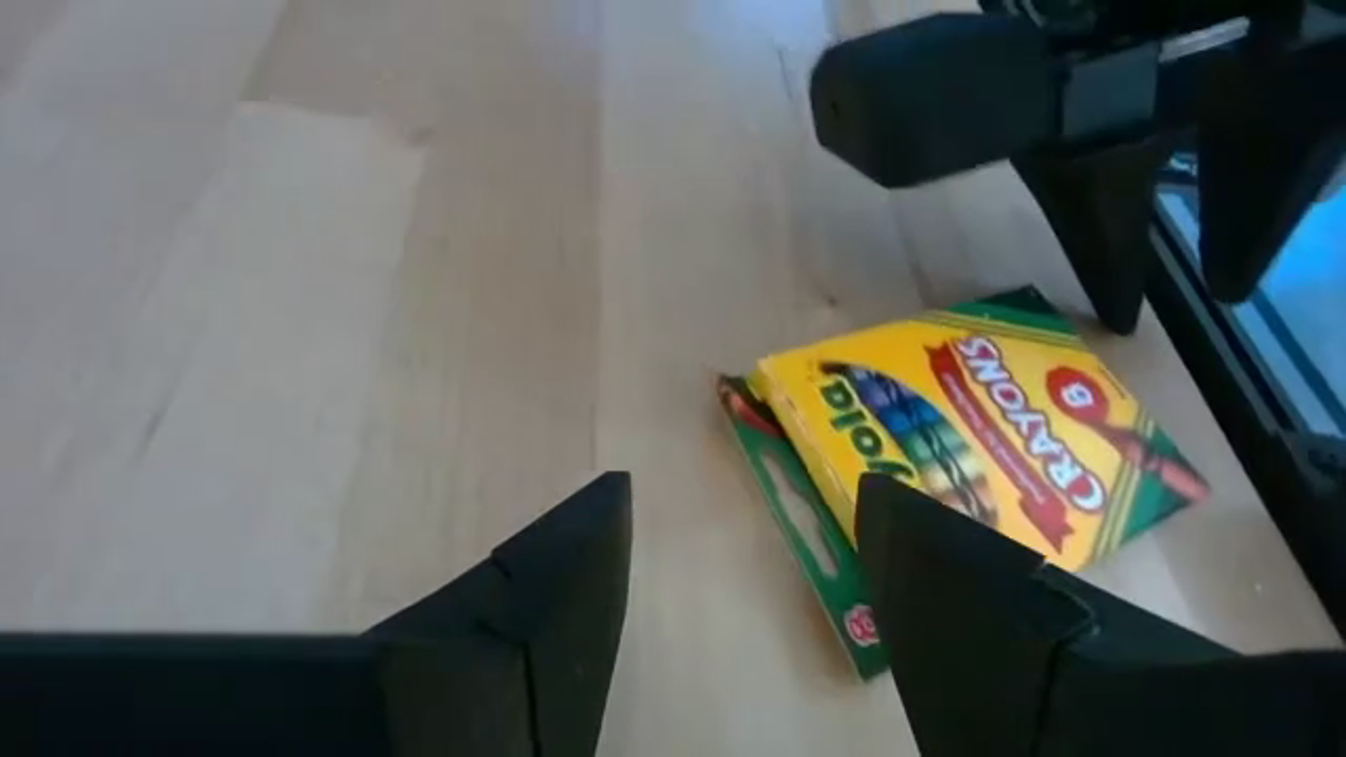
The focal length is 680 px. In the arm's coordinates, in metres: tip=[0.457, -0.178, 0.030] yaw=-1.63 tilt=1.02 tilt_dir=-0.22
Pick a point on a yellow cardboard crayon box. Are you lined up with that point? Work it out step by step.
Yellow cardboard crayon box: at (964, 400)
Spot straight below the gripper: (689, 577)
Error right in the picture ≈ 0.065 m
Error up in the picture ≈ 0.046 m
Picture right, in the arm's axes = (cos(yaw), sin(yaw)) = (cos(-1.63), sin(-1.63)) = (-0.059, -0.998)
Picture up, in the arm's axes = (-sin(yaw), cos(yaw)) = (0.998, -0.059)
Move = error right × picture right + error up × picture up = 0.065 × (-0.059, -0.998) + 0.046 × (0.998, -0.059) = (0.042, -0.068) m
Goal = tip + move = (0.457, -0.178) + (0.042, -0.068) = (0.499, -0.246) m
Length of the move = √(0.042² + (-0.068)²) = 0.080 m
Lined up (within 0.02 m)? 0.080 ≥ 0.02, so no
